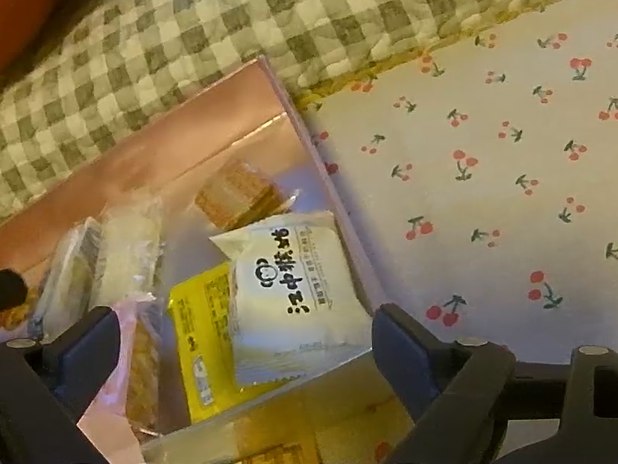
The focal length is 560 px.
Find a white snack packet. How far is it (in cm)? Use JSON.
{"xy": [297, 314], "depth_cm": 21.9}
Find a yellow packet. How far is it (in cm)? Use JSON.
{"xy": [197, 304], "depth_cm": 25.6}
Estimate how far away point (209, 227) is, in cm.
31.9
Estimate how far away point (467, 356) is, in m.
0.09
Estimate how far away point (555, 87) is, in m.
0.26
